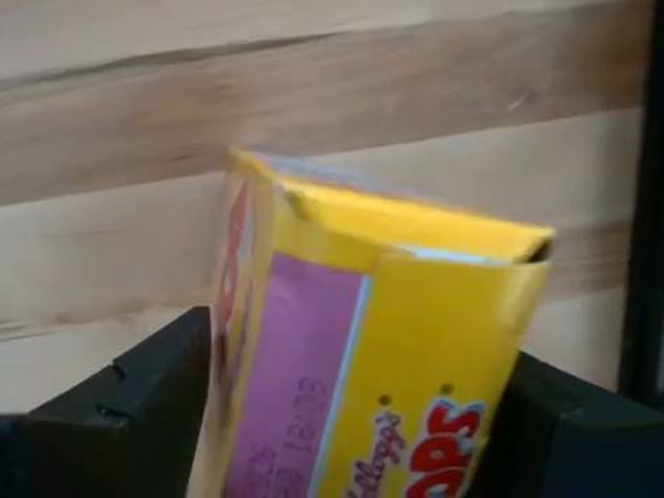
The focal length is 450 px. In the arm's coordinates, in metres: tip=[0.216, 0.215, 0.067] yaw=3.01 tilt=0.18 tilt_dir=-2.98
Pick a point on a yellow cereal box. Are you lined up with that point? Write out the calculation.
Yellow cereal box: at (382, 345)
Spot straight below the gripper: (322, 326)
Offset right in the picture ≈ -0.004 m
Offset up in the picture ≈ 0.020 m (measured in the arm's xy plane; from this camera angle, the point appears below the landing spot)
Picture right, in the arm's axes = (cos(yaw), sin(yaw)) = (cos(3.01), sin(3.01)) = (-0.991, 0.131)
Picture up, in the arm's axes = (-sin(yaw), cos(yaw)) = (-0.131, -0.991)
Move = offset right × picture right + offset up × picture up = -0.004 × (-0.991, 0.131) + 0.020 × (-0.131, -0.991) = (0.001, -0.020) m
New position = tip + move = (0.216, 0.215) + (0.001, -0.020) = (0.217, 0.195) m
Length of the move = √(0.001² + (-0.020)²) = 0.02002 m
Lined up (within 0.02 m)? 0.02002 ≥ 0.02, so no
